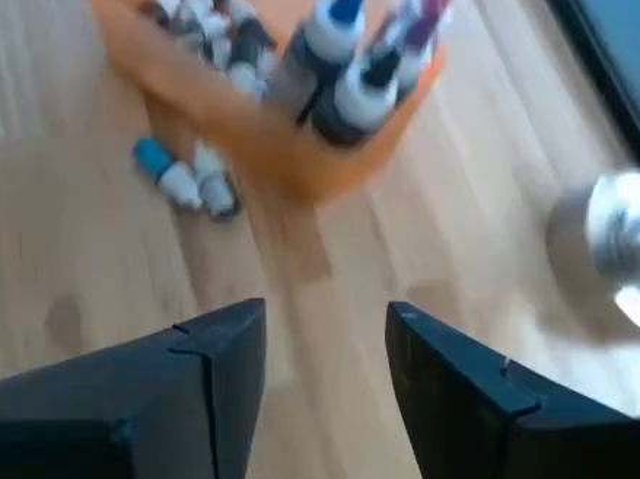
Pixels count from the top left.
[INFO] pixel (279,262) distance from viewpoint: 281 mm
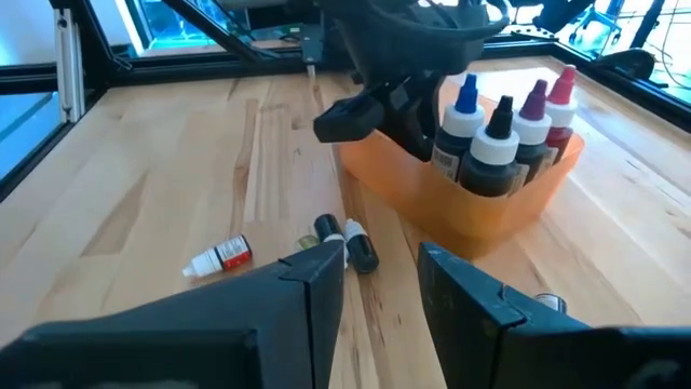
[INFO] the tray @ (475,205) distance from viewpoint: 232 mm
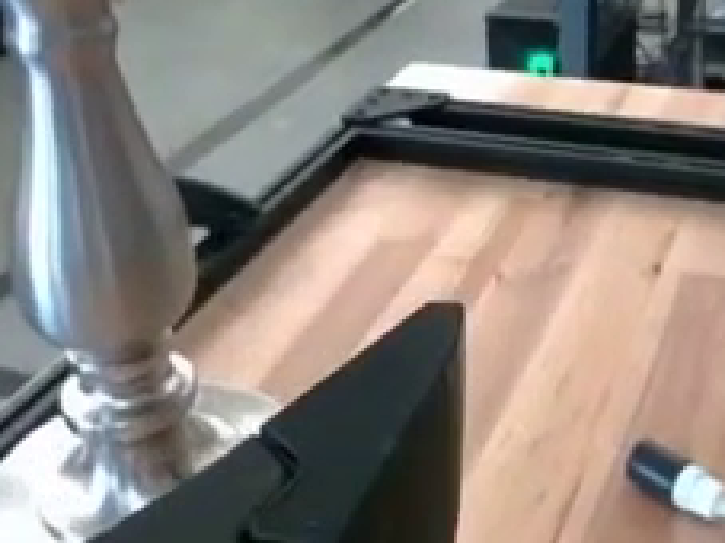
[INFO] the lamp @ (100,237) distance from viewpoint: 349 mm
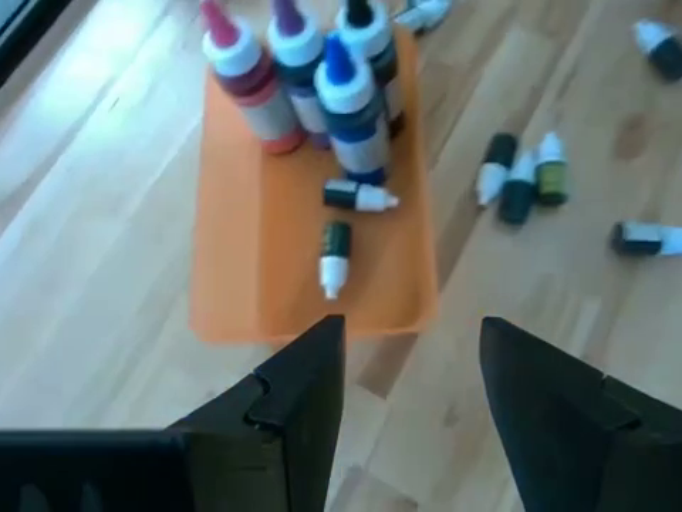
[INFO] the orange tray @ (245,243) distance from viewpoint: 324 mm
